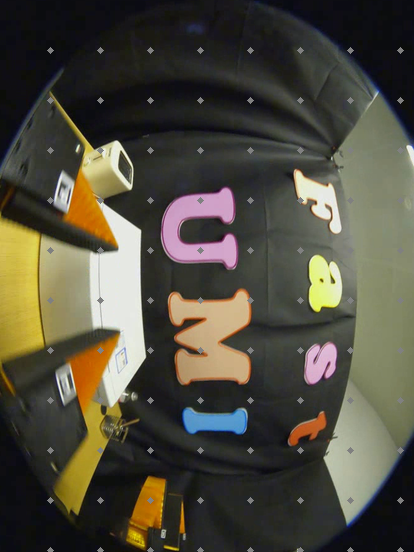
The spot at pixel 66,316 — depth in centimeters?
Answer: 27.9 cm
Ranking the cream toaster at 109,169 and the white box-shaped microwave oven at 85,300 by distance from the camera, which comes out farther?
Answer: the cream toaster
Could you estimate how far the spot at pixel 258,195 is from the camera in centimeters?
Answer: 69.1 cm
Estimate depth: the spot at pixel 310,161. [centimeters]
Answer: 71.1 cm
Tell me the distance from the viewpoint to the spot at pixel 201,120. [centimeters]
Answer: 60.9 cm
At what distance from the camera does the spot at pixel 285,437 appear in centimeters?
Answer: 66.0 cm
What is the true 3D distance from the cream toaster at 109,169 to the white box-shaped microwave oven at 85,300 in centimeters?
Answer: 41.3 cm
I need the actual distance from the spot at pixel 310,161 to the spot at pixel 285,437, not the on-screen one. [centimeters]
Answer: 136.2 cm
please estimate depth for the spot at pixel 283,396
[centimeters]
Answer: 66.4 cm
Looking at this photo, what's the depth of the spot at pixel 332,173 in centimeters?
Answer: 72.3 cm
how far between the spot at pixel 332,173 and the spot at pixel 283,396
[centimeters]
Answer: 110.9 cm
